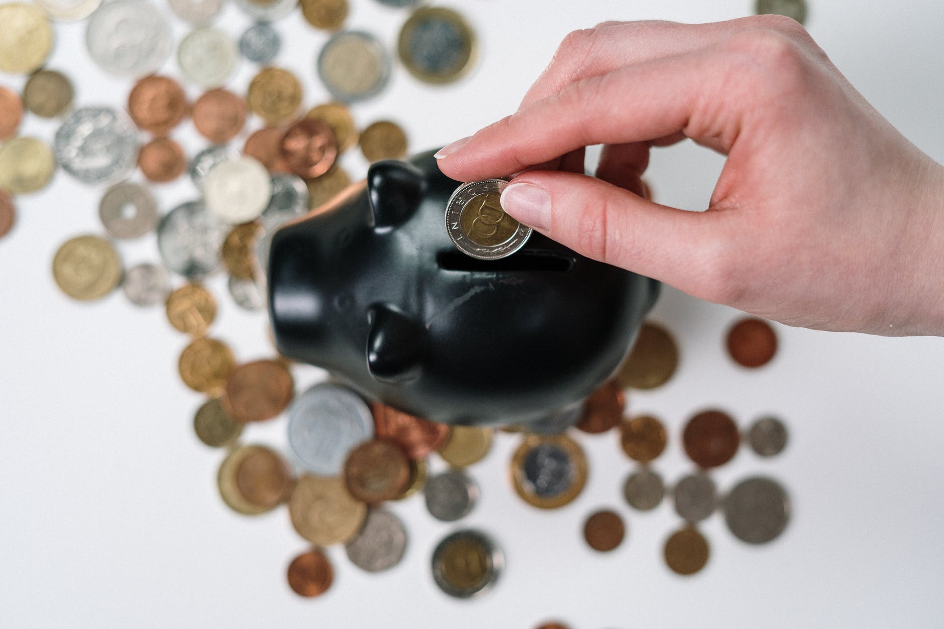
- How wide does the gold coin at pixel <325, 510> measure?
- approx. 0.027 m
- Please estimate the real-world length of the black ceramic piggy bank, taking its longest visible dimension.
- approx. 0.100 m
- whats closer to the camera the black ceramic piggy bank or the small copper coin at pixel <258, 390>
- the black ceramic piggy bank
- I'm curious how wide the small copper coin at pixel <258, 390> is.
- approx. 0.026 m
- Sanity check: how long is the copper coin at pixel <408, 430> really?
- approx. 0.028 m
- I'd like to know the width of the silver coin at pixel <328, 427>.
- approx. 0.032 m
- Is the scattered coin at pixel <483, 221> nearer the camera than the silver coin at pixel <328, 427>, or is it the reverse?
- the scattered coin
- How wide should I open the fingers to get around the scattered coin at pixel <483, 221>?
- approx. 0.023 m
